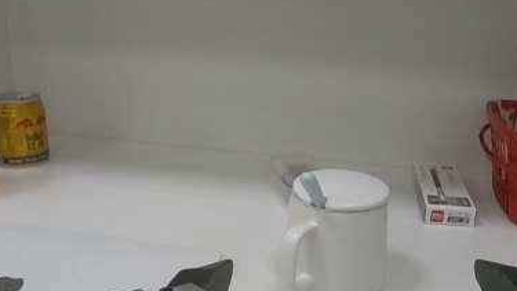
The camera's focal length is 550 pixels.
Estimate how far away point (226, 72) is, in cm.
79.2
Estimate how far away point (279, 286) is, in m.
0.490
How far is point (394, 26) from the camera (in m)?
0.743
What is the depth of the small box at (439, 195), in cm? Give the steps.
True size ≈ 6.3 cm
Opposite edges: (417, 195), (469, 195)
Size in pixels = 469 − 417 = 52 px
Depth = focal length × true size / size in pixels = 550 × 6.3 / 52 = 66.6 cm
